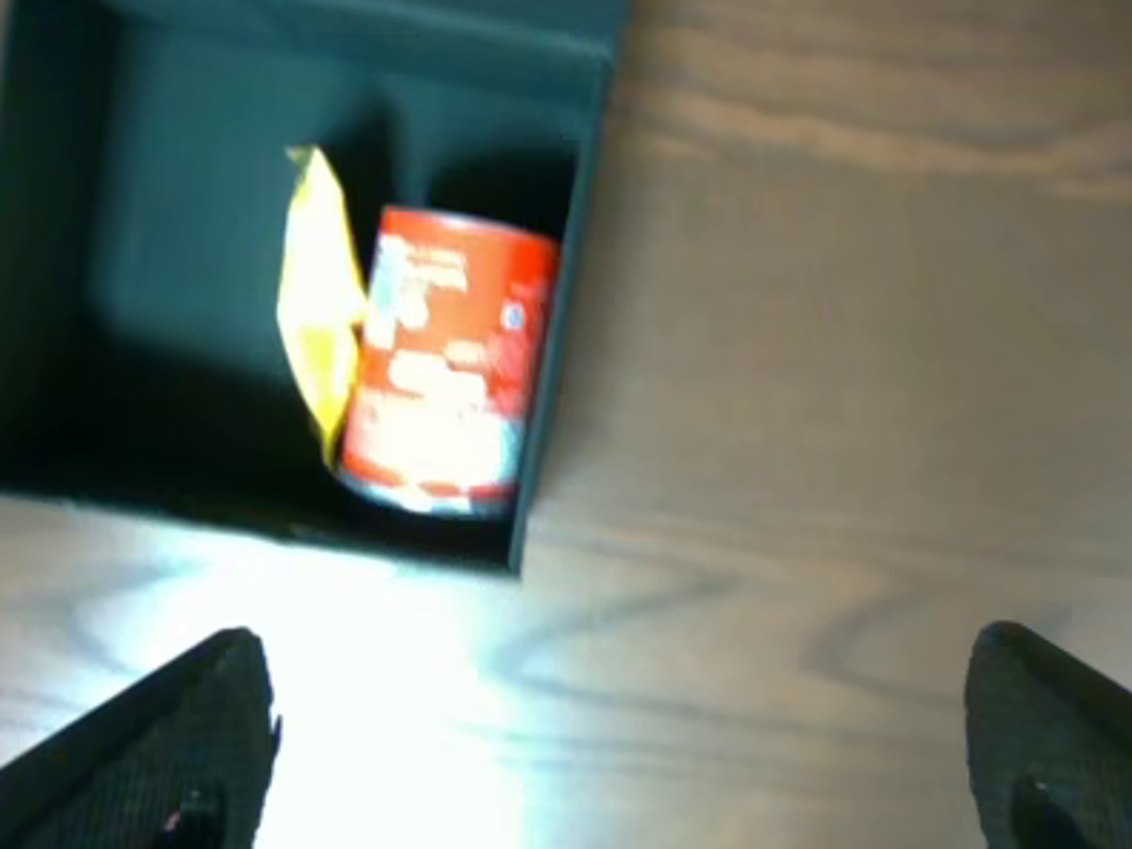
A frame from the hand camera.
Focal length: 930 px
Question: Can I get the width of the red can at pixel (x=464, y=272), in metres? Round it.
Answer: 0.06 metres

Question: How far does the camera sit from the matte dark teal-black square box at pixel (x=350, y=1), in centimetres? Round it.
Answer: 30 centimetres

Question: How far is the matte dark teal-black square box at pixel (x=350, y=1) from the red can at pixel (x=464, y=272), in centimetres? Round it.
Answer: 9 centimetres

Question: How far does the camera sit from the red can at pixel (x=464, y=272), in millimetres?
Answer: 319 millimetres

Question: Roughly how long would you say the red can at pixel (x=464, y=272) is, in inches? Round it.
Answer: 4 inches

